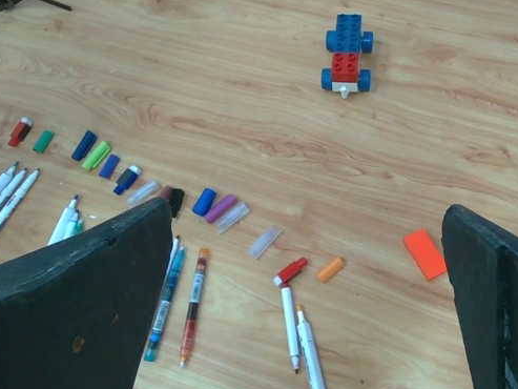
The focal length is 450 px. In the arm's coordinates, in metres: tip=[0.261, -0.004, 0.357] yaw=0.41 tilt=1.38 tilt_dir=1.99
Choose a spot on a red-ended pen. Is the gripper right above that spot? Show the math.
Red-ended pen: pixel (203, 251)
Where the gripper would land: (338, 337)
Error right in the picture ≈ -0.149 m
Error up in the picture ≈ 0.090 m
Picture right, in the arm's axes = (cos(yaw), sin(yaw)) = (cos(0.41), sin(0.41)) = (0.917, 0.399)
Picture up, in the arm's axes = (-sin(yaw), cos(yaw)) = (-0.399, 0.917)
Move = error right × picture right + error up × picture up = -0.149 × (0.917, 0.399) + 0.090 × (-0.399, 0.917) = (-0.173, 0.023) m
New position = tip + move = (0.261, -0.004) + (-0.173, 0.023) = (0.088, 0.019) m
Distance to move = √((-0.173)² + 0.023²) = 0.175 m
Lined up (within 0.02 m)? 0.175 ≥ 0.02, so no
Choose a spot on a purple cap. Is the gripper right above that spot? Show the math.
Purple cap: pixel (228, 200)
Where the gripper would land: (338, 337)
Error right in the picture ≈ -0.125 m
Error up in the picture ≈ 0.149 m
Picture right, in the arm's axes = (cos(yaw), sin(yaw)) = (cos(0.41), sin(0.41)) = (0.917, 0.399)
Picture up, in the arm's axes = (-sin(yaw), cos(yaw)) = (-0.399, 0.917)
Move = error right × picture right + error up × picture up = -0.125 × (0.917, 0.399) + 0.149 × (-0.399, 0.917) = (-0.174, 0.087) m
New position = tip + move = (0.261, -0.004) + (-0.174, 0.087) = (0.087, 0.083) m
Distance to move = √((-0.174)² + 0.087²) = 0.195 m
Lined up (within 0.02 m)? 0.195 ≥ 0.02, so no
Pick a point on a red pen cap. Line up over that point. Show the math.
Red pen cap: pixel (287, 273)
Where the gripper would land: (338, 337)
Error right in the picture ≈ -0.053 m
Error up in the picture ≈ 0.062 m
Picture right, in the arm's axes = (cos(yaw), sin(yaw)) = (cos(0.41), sin(0.41)) = (0.917, 0.399)
Picture up, in the arm's axes = (-sin(yaw), cos(yaw)) = (-0.399, 0.917)
Move = error right × picture right + error up × picture up = -0.053 × (0.917, 0.399) + 0.062 × (-0.399, 0.917) = (-0.073, 0.036) m
New position = tip + move = (0.261, -0.004) + (-0.073, 0.036) = (0.188, 0.032) m
Distance to move = √((-0.073)² + 0.036²) = 0.081 m
Lined up before moving (within 0.02 m)? 0.081 ≥ 0.02, so no
